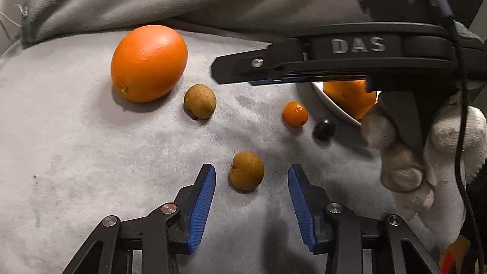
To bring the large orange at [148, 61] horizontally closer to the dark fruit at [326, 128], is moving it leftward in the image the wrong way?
yes
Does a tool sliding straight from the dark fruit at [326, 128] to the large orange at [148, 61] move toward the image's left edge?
yes
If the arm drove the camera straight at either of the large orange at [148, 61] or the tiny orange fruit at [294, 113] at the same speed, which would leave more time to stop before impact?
the tiny orange fruit
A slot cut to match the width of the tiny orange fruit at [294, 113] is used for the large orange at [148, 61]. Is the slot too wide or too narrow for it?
too narrow
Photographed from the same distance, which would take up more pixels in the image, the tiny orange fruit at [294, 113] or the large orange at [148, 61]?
the large orange
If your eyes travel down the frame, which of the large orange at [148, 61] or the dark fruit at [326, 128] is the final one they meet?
the dark fruit
